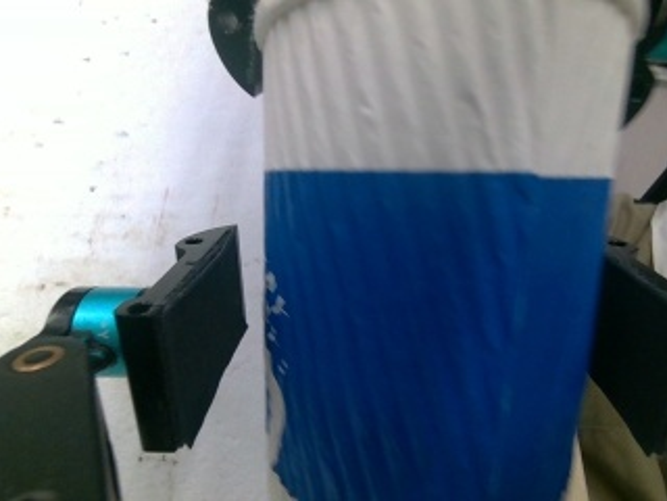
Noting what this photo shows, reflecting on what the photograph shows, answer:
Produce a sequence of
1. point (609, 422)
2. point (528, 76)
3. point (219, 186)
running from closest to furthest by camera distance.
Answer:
point (528, 76)
point (219, 186)
point (609, 422)

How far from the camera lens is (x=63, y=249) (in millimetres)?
198

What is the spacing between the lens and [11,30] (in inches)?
9.93

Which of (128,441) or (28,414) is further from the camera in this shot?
(128,441)

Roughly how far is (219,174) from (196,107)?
0.141 ft

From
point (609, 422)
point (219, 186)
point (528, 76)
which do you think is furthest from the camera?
point (609, 422)

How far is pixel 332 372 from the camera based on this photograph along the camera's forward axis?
0.064 metres

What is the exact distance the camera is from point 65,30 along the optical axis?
0.831 feet

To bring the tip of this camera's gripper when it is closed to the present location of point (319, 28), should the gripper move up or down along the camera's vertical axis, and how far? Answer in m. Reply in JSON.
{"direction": "up", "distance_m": 0.036}

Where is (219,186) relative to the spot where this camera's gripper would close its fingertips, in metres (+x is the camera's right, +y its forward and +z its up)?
(-0.068, 0.100, 0.037)

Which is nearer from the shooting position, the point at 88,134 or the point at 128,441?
the point at 128,441

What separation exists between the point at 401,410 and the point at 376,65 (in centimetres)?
4.4

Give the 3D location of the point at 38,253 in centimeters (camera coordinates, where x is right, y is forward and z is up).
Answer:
(-12.4, 19.7, -0.1)

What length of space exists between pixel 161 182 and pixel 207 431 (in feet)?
0.367

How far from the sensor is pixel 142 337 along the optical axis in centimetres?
7.0

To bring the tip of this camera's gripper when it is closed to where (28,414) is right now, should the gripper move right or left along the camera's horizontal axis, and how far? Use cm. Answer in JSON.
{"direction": "left", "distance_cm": 5.0}

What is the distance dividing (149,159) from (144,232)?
0.128 ft

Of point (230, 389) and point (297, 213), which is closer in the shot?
point (297, 213)

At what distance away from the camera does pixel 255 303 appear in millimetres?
189

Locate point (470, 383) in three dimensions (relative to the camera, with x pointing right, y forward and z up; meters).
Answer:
(0.018, 0.060, -0.018)

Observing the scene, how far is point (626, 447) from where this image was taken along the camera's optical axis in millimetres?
236

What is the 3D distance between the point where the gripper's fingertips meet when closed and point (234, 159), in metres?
0.133

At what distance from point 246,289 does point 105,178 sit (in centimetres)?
8.7

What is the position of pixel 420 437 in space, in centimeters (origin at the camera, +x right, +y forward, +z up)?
(1.2, 6.1, -2.6)

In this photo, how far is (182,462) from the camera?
16.4 centimetres

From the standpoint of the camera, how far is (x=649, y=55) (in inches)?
3.27

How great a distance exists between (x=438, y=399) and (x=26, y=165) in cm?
22.8
